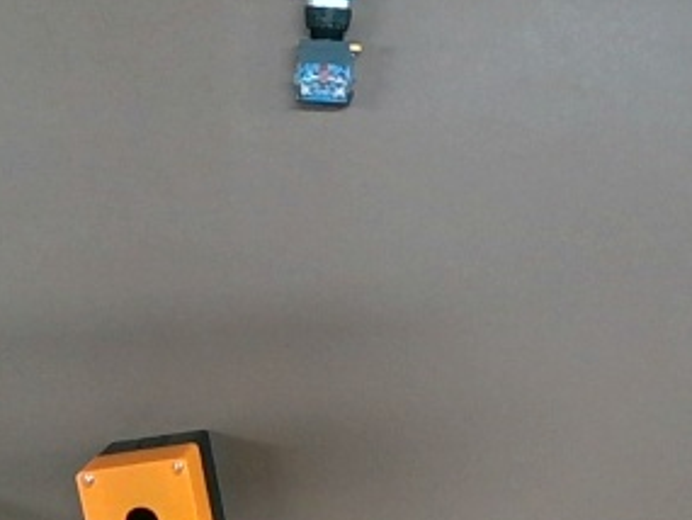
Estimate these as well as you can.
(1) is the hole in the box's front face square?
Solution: No, it's round.
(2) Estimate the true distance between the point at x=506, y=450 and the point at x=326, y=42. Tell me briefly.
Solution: Around 29.8 centimetres.
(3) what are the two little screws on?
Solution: They're on the orange face of the box, near its upper corners.
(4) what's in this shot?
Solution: A plain grey-brown surface seen from above, with a small blue and black part at the top edge and an orange and black box with a dark round hole cut off at the bottom left.
